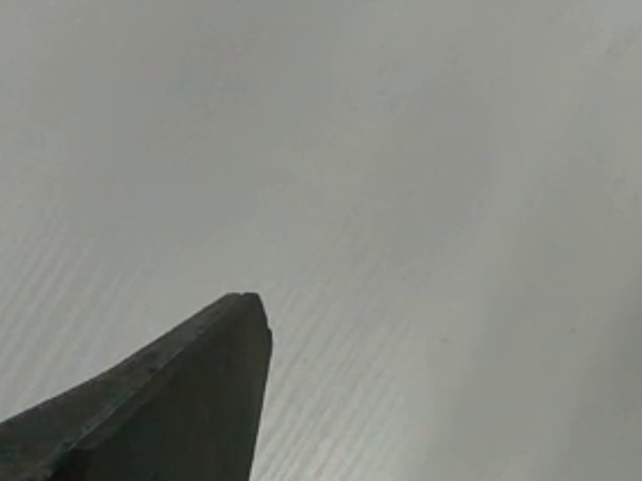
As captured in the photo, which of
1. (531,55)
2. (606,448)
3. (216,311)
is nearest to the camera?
(216,311)

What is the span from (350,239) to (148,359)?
193 mm

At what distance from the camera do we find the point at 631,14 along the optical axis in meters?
0.31

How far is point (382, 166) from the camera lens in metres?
0.32

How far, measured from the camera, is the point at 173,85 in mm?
328

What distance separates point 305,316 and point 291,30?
93mm

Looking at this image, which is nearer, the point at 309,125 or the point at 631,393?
the point at 631,393

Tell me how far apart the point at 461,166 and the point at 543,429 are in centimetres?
8.6

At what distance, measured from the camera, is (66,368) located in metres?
0.32

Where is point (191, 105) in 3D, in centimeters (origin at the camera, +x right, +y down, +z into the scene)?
(-4.0, -4.4, 32.6)

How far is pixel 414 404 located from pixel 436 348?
0.060ft

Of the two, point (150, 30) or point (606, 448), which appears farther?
point (150, 30)

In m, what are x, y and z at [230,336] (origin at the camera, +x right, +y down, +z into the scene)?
(-0.011, 0.012, 0.133)

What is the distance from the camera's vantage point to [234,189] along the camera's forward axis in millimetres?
320

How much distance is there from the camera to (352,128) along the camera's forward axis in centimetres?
31.7

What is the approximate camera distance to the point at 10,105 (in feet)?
1.10

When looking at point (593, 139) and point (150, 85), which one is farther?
point (150, 85)

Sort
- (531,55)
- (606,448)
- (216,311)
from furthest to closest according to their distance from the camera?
(531,55) → (606,448) → (216,311)

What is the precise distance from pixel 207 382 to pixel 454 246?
19.3 cm

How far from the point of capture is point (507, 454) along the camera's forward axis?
0.30m

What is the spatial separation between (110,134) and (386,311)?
0.10 metres

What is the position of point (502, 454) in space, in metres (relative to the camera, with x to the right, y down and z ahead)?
(0.055, 0.065, 0.296)

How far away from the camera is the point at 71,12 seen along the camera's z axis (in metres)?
0.34
